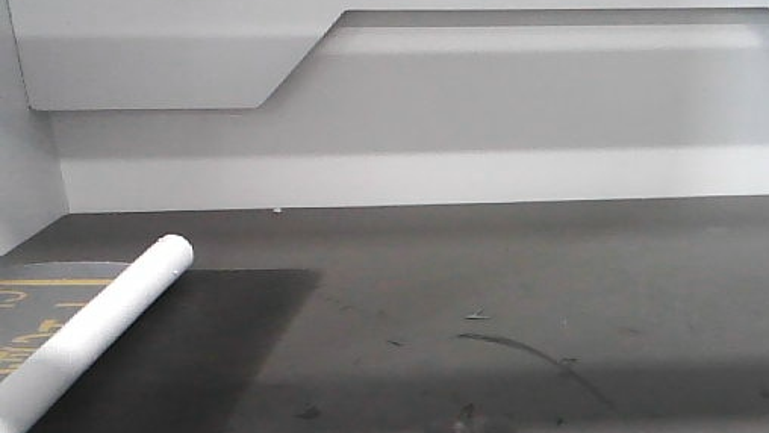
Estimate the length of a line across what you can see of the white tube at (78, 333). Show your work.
Real size ~ 3.2 cm
Opposite edges: (67, 323), (99, 354)
Apparent size = sqrt((99 - 67)**2 + (354 - 323)**2) = 45 px
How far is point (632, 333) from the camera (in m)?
0.601
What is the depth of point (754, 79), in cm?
95.1
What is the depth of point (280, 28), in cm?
87.1
